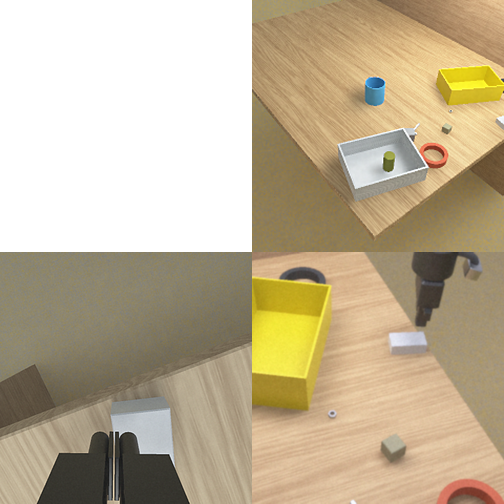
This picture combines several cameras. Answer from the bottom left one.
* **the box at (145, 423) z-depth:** 6 inches.
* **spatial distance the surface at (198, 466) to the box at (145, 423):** 3 inches.
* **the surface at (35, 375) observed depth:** 38 inches.
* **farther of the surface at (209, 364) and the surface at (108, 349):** The surface at (108, 349).
